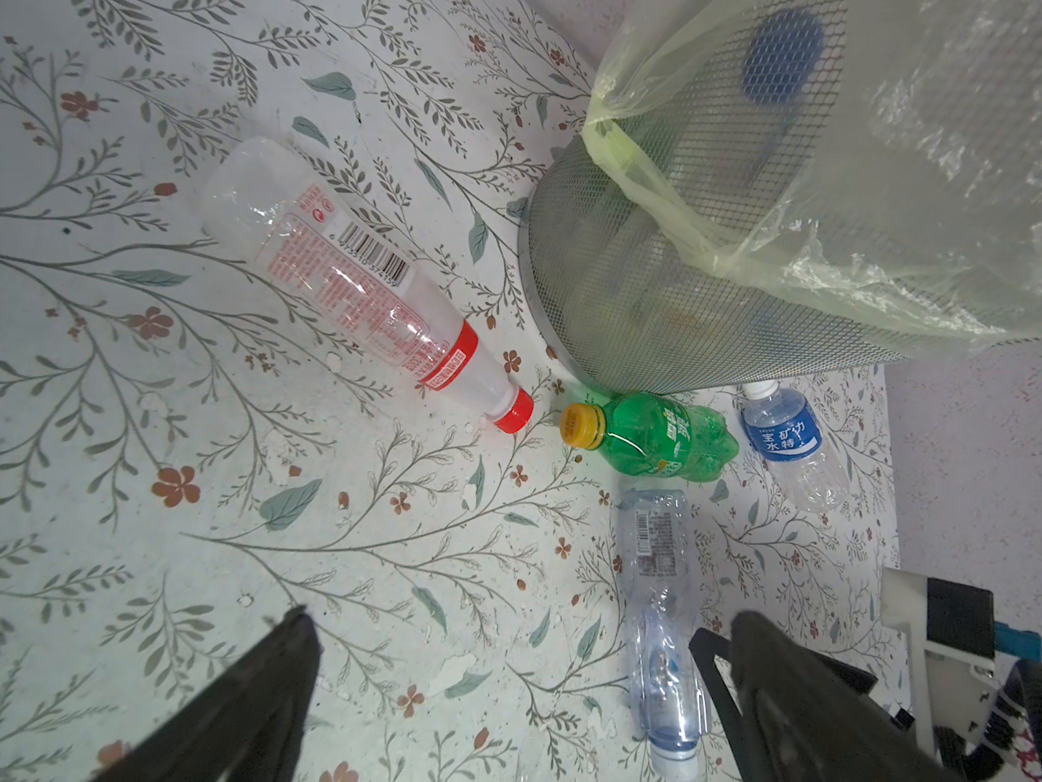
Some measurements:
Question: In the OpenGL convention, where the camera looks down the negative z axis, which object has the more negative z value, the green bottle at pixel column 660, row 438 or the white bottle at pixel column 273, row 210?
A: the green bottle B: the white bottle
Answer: A: the green bottle

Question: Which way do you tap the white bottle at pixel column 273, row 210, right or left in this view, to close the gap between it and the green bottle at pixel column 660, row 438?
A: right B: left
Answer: A: right

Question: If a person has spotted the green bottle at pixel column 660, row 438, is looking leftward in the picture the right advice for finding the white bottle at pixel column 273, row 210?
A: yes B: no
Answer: A: yes

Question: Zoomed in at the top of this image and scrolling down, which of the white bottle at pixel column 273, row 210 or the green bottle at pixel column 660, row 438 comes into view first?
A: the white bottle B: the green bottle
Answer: A: the white bottle

